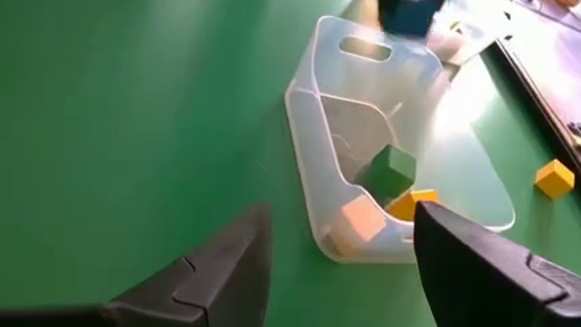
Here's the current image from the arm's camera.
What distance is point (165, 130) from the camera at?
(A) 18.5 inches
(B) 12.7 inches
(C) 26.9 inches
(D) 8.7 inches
(B)
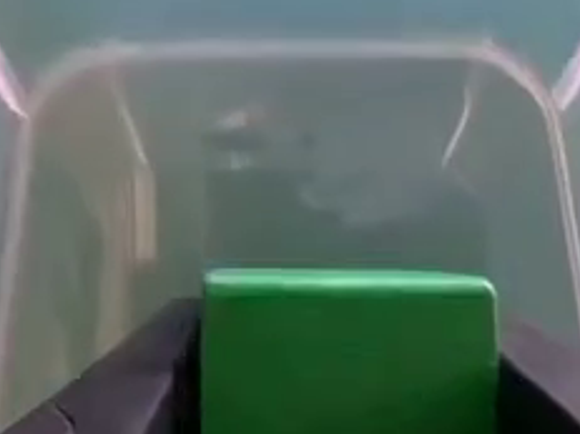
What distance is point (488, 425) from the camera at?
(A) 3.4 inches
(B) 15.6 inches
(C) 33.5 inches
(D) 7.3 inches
(A)
